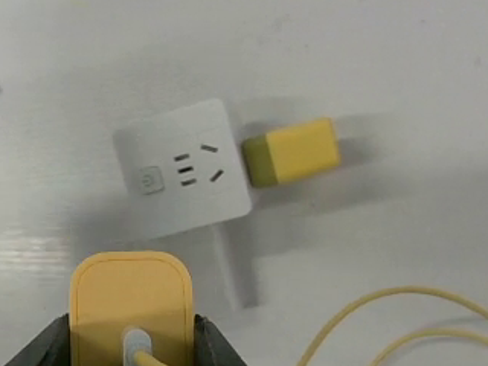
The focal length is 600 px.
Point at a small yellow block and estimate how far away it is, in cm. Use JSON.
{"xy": [295, 151], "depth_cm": 29.2}
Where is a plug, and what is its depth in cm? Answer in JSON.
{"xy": [131, 307], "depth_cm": 13.5}
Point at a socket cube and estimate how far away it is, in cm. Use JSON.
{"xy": [182, 173], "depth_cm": 29.4}
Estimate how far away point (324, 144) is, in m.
0.291
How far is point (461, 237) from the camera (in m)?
0.321
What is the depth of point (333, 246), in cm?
34.1
